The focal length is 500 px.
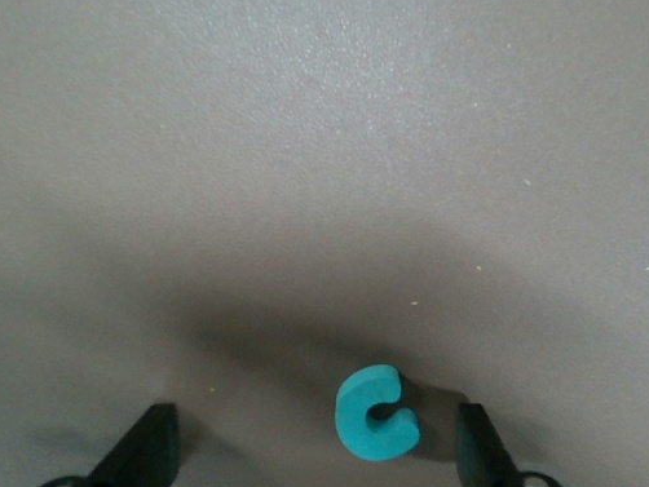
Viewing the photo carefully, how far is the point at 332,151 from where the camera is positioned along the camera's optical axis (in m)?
0.135

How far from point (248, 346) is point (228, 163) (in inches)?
2.02

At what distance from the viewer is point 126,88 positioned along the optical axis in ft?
0.440

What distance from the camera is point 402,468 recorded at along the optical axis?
14.7 cm

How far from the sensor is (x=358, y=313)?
14.1cm

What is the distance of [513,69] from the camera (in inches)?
5.11

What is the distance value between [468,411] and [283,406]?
53mm

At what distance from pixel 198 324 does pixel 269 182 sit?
0.146 feet

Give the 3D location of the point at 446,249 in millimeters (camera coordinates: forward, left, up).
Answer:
(137, -34, -2)

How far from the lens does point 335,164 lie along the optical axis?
0.443ft

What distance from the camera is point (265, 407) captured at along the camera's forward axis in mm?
146

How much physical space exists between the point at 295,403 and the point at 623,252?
0.335 ft

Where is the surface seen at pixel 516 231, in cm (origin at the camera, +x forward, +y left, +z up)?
(13.6, -5.3, 0.3)

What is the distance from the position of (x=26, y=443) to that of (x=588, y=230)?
0.561ft

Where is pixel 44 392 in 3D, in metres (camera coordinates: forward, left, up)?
(0.147, 0.079, -0.042)

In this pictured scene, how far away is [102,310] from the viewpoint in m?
0.143

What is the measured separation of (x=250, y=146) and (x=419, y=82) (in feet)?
0.159

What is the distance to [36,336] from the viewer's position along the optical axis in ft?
0.475
